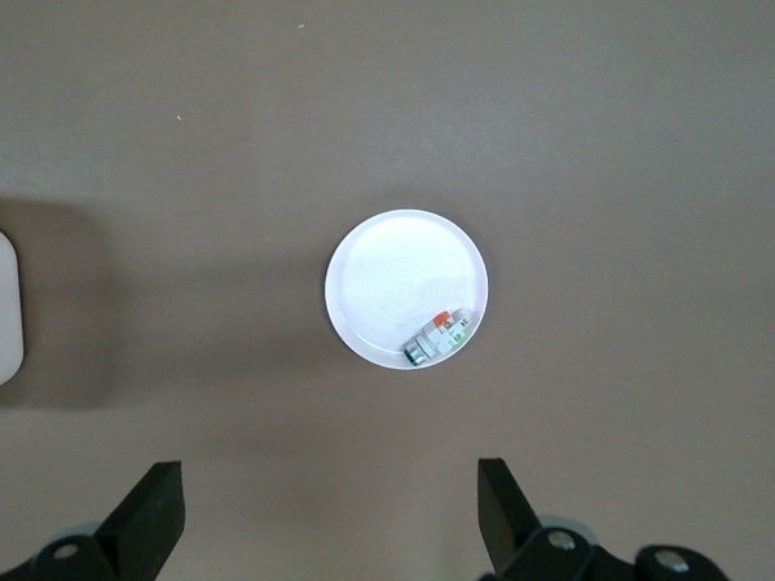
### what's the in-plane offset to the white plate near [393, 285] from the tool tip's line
Right 4.9 centimeters / up 1.3 centimeters.

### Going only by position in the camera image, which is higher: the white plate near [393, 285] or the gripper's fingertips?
The white plate near [393, 285].

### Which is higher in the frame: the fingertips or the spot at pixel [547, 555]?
The fingertips.

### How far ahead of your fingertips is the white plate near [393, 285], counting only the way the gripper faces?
Around 41.9 centimeters.

